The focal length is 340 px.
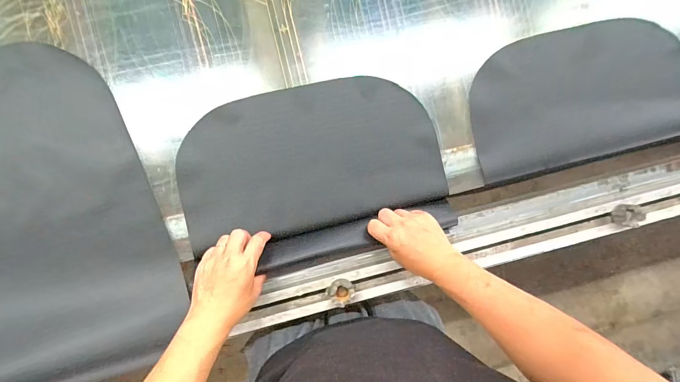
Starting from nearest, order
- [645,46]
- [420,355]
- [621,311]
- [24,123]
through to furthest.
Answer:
1. [420,355]
2. [24,123]
3. [645,46]
4. [621,311]

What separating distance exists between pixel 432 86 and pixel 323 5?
0.722 ft

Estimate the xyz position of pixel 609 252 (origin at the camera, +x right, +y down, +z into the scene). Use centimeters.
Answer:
(112.3, 25.5, 141.6)

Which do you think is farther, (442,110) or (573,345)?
(442,110)

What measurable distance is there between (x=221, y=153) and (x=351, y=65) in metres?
0.253

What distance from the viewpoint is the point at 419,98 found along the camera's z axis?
56.4 cm

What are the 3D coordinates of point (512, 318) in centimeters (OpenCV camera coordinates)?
(19.2, 14.2, 37.9)

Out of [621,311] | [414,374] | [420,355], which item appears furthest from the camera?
[621,311]

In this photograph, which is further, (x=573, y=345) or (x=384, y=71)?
(x=384, y=71)

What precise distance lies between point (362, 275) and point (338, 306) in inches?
2.34

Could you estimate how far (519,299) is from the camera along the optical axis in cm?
38.6

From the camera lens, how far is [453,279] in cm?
44.0

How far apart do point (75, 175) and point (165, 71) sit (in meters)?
0.210

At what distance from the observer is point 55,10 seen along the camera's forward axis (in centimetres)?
51.4

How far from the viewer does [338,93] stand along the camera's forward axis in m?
0.545

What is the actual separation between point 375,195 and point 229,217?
0.786 feet

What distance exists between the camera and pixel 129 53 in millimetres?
523

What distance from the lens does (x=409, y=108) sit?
0.562 m

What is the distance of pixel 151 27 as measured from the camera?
525mm

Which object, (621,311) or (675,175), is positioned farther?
(621,311)

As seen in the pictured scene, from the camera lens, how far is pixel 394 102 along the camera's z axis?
557 mm

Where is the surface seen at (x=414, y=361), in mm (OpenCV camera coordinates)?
(74, 168, 336)

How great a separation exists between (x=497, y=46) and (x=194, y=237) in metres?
0.588
